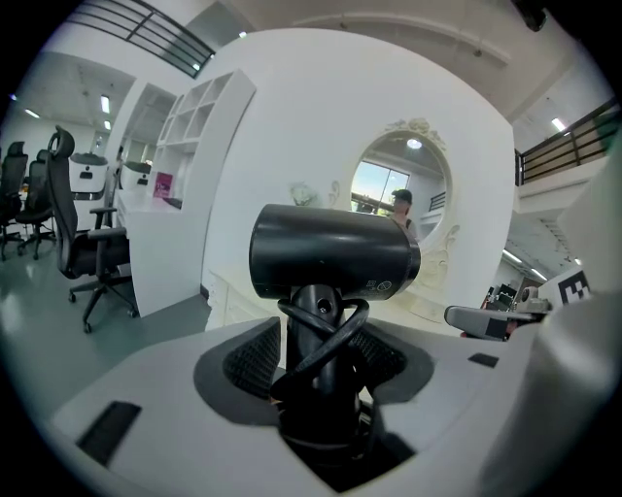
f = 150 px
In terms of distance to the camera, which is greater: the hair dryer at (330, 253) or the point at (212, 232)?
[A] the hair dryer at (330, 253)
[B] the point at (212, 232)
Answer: [B]
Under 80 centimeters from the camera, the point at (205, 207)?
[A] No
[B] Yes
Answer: [A]
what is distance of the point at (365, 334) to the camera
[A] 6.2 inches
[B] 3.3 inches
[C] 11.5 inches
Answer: [B]
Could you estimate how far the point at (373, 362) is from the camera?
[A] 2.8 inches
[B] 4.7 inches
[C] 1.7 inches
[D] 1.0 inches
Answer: [A]
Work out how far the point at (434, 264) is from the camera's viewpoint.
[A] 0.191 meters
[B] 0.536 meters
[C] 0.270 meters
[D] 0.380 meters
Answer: [B]
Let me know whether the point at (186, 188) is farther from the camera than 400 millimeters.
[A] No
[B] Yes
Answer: [B]
